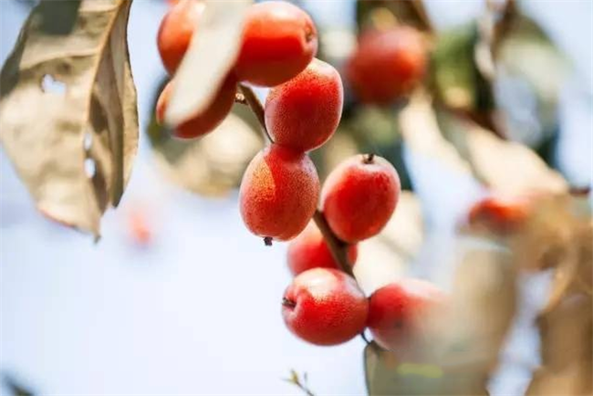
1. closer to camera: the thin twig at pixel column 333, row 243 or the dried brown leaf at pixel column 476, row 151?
The thin twig.
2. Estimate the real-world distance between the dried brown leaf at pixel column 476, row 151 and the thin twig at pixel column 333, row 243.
7.7 cm.
